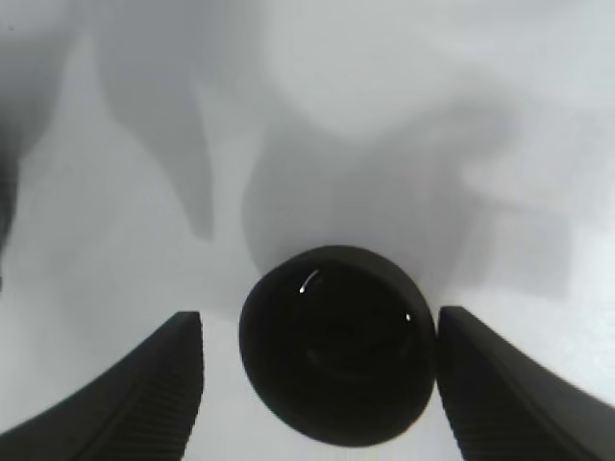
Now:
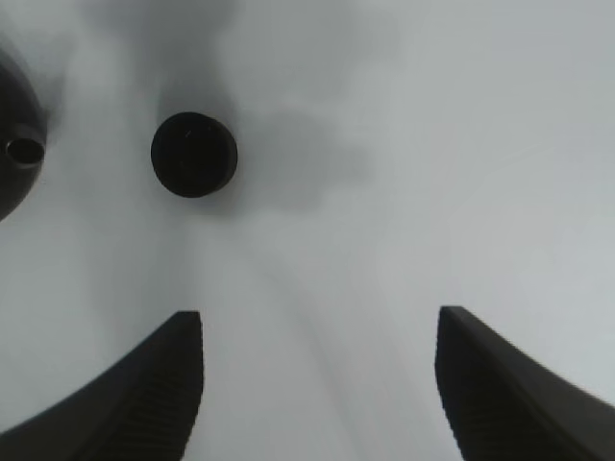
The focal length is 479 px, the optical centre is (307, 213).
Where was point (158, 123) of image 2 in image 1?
[262, 248]
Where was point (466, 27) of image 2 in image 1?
out of view
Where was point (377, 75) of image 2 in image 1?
out of view
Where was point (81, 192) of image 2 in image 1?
[92, 336]
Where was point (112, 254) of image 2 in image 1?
hidden
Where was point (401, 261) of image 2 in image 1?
out of view
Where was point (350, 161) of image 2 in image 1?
out of view
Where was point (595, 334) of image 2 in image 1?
out of view
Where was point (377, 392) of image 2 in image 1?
out of view
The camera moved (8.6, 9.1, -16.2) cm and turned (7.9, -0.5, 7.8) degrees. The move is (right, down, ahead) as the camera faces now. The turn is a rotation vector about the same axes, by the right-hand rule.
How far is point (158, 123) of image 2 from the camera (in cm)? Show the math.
Same point in image 1: (262, 248)
Lens distortion: small
Without the rotation = (262, 248) rotated by (-7.9, 0.5, -7.8) degrees = (275, 321)
Parallax in y = 321 - 123 = 198 px
Pixels from centre = 321 - 213 = 108 px
Depth = (focal length × move down - pixels from centre × move ahead) / parallax = (479 × 9.1 - 108 × (-16.2)) / 198 = (4358.9 - (-1749.6)) / 198 = 6108.5 / 198 = 30.9 cm
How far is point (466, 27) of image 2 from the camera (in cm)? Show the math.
Same point in image 1: out of view, so can't triangulate
Estimated depth ≈ 26.7 cm
